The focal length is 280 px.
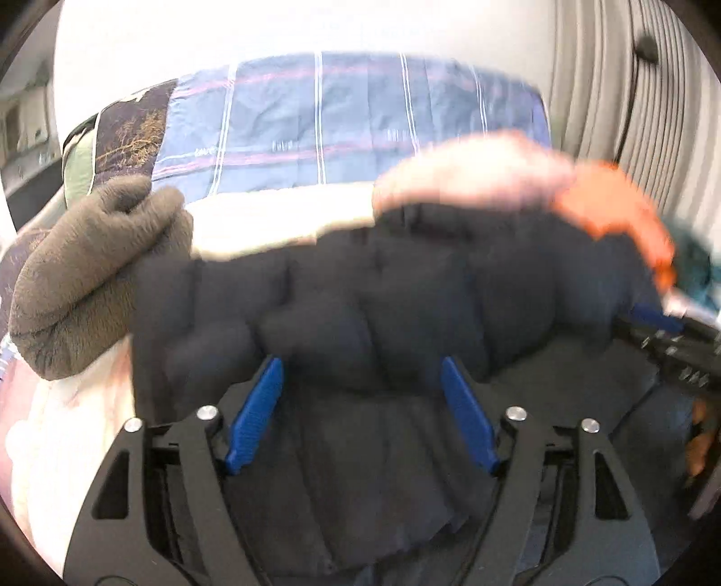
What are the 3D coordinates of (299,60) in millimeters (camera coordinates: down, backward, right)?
(-820, -735, -220)

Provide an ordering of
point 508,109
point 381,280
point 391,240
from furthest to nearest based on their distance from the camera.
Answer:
point 508,109, point 391,240, point 381,280

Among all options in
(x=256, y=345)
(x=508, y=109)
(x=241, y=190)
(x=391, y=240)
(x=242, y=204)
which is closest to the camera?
(x=256, y=345)

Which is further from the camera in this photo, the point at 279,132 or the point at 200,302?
the point at 279,132

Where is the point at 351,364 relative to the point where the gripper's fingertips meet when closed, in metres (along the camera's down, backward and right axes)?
(0.005, -0.008, -0.004)

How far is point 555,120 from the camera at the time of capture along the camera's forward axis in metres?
1.00

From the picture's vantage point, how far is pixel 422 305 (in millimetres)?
150

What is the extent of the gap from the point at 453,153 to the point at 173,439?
0.36 meters

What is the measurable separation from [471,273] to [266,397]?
5.22 inches

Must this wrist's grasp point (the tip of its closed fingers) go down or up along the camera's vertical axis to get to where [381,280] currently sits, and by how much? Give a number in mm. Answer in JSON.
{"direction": "up", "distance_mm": 39}

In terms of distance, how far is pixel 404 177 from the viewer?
1.171 ft

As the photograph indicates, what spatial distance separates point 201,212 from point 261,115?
1.515ft

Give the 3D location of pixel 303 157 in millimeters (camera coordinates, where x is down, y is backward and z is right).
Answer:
(-393, -769, -174)

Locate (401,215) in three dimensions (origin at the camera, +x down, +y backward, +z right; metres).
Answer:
(-0.054, -0.203, 0.031)

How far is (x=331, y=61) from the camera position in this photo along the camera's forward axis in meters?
0.75

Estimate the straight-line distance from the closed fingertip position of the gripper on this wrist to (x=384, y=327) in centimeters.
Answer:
2.3

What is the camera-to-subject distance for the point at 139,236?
0.18 meters

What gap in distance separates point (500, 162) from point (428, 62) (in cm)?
92.4

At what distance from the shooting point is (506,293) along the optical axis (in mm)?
160

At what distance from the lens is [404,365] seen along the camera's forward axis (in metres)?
0.14

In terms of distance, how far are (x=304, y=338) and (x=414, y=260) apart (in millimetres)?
82

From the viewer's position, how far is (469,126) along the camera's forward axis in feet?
2.79

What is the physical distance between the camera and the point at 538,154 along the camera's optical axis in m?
0.27

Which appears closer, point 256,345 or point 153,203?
point 256,345

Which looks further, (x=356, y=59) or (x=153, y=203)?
(x=356, y=59)

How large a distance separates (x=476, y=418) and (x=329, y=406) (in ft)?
0.27

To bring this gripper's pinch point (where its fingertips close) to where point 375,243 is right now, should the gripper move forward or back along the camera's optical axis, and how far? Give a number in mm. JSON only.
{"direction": "forward", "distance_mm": 55}
